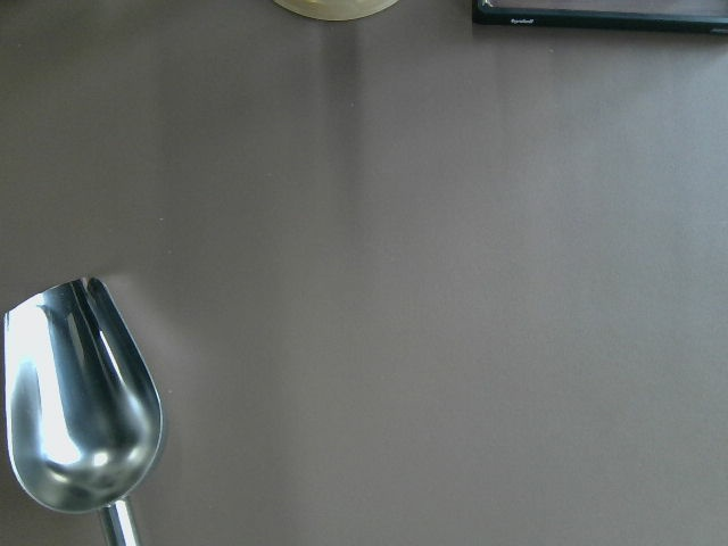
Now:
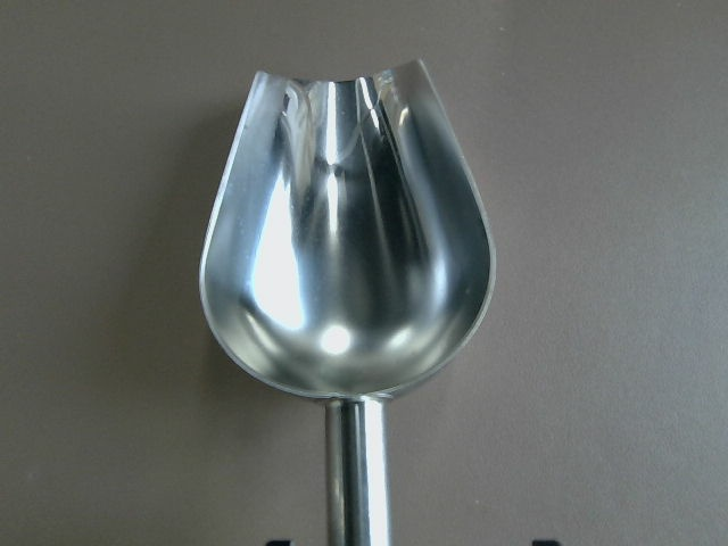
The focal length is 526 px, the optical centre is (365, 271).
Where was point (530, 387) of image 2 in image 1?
[224, 441]
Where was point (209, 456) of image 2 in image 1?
[63, 528]
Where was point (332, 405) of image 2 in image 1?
[98, 507]
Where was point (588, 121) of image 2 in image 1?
[226, 273]
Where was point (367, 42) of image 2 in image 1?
[75, 251]
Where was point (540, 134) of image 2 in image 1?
[199, 290]
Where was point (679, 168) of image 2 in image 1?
[283, 291]
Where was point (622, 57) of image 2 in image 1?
[239, 223]
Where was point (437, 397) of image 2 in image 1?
[176, 461]
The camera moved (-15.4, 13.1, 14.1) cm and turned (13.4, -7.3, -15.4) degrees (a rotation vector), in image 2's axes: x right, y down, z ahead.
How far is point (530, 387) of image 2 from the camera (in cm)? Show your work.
In image 1: (224, 441)
Lens distortion: small
Without the rotation = (224, 441) rotated by (-13.4, 7.3, 15.4) degrees = (223, 541)
Shift in x = 223 − 530 = -307 px
Pixels from centre = 223 − 365 = -142 px
Depth = (focal length × move right − pixels from centre × move ahead) / shift = (526 × (-15.4) − (-142) × 14.1) / (-307) = (-8100.4 − (-2002.2)) / (-307) = -6098.2 / (-307) = 19.9 cm
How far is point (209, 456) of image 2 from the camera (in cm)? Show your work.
In image 1: (63, 528)
Lens distortion: small
Without the rotation = (63, 528) rotated by (-13.4, 7.3, 15.4) degrees = (38, 581)
Shift in x = 38 − 209 = -171 px
Pixels from centre = 38 − 365 = -327 px
Depth = (focal length × move right − pixels from centre × move ahead) / shift = (526 × (-15.4) − (-327) × 14.1) / (-171) = (-8100.4 − (-4610.7)) / (-171) = -3489.7 / (-171) = 20.4 cm
